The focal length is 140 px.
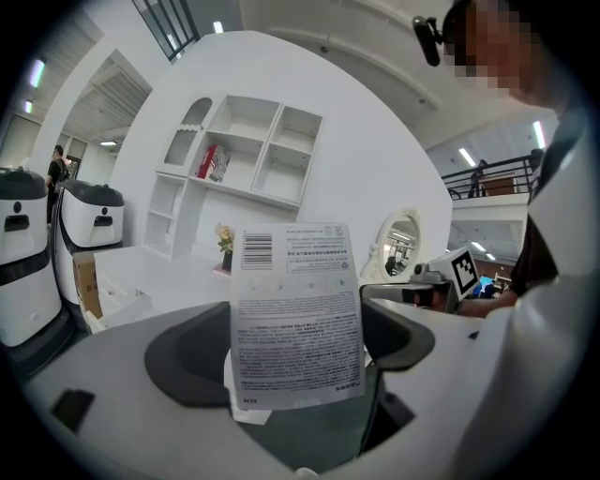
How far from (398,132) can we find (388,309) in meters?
1.854

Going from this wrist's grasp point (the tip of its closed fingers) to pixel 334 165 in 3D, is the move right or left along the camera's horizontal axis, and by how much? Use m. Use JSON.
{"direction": "right", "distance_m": 0.275}

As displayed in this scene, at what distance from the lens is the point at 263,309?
0.087 meters

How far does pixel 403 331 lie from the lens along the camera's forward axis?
0.170ft

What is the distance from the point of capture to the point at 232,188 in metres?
0.760

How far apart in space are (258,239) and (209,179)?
0.946 m

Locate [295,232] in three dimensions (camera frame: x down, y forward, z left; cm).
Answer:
(-0.4, 10.2, 0.2)

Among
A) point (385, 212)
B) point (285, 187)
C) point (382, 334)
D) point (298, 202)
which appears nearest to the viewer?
point (382, 334)

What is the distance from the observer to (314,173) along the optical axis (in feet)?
3.363

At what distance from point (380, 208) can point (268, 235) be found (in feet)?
4.200

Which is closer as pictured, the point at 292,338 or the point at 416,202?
the point at 292,338

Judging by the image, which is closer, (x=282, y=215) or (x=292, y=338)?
(x=292, y=338)

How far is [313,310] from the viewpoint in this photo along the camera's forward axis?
0.289ft

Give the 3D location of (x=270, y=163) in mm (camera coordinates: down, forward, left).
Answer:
(-531, 944, 205)

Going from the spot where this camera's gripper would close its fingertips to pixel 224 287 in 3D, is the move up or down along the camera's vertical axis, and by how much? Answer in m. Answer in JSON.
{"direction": "down", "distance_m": 0.208}

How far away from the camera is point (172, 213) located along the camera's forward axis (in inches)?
35.35

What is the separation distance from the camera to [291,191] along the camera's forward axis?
1.009 metres

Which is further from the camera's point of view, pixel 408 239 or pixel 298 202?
pixel 408 239

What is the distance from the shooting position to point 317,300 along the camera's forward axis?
0.090m

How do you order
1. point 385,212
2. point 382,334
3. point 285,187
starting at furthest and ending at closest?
point 385,212
point 285,187
point 382,334

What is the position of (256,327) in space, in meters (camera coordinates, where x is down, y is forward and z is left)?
(0.061, 0.084, 0.029)

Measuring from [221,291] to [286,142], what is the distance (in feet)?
3.600

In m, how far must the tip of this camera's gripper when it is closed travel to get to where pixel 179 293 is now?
0.654

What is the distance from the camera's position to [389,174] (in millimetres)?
1113

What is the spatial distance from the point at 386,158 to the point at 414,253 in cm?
96.5

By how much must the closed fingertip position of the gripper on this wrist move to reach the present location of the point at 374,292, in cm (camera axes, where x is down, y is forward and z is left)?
(2.6, 6.7, -9.8)

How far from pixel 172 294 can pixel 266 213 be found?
29.68 inches
